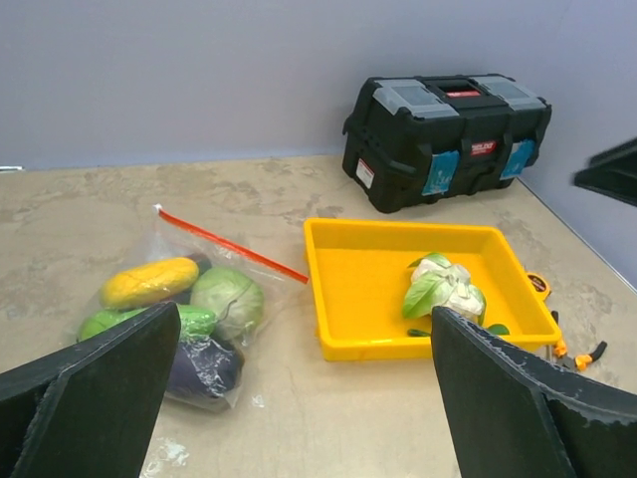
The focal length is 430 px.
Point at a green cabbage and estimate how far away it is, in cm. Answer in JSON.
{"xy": [227, 293], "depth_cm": 55.0}
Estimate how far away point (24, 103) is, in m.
0.711
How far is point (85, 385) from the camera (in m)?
0.088
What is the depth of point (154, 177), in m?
0.815
